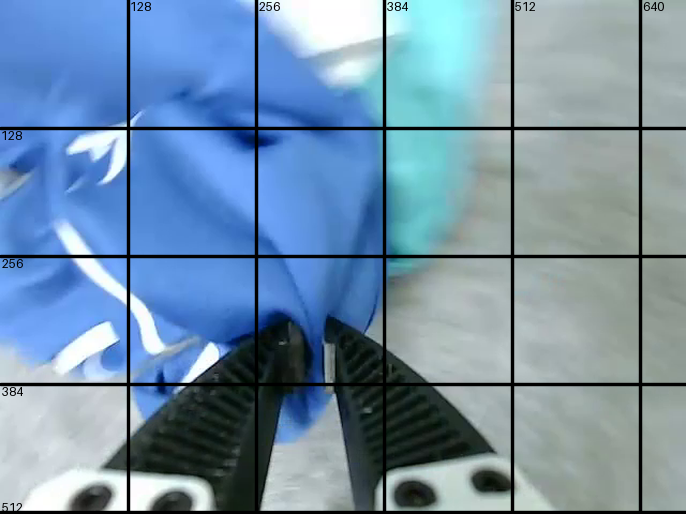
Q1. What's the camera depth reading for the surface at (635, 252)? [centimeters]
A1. 22.7cm

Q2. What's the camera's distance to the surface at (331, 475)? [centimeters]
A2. 24.8cm

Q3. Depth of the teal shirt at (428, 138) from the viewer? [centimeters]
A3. 20.2cm

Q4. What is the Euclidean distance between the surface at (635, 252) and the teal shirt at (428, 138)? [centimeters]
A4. 11.4cm

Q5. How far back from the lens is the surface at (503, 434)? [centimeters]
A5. 24.3cm

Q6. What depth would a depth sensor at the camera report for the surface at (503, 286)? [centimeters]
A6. 23.1cm

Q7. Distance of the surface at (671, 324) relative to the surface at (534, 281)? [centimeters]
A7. 7.1cm

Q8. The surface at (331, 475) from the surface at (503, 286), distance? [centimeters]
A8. 12.8cm

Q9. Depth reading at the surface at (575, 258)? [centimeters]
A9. 22.7cm

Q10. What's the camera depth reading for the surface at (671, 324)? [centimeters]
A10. 23.3cm

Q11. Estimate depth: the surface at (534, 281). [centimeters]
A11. 23.0cm

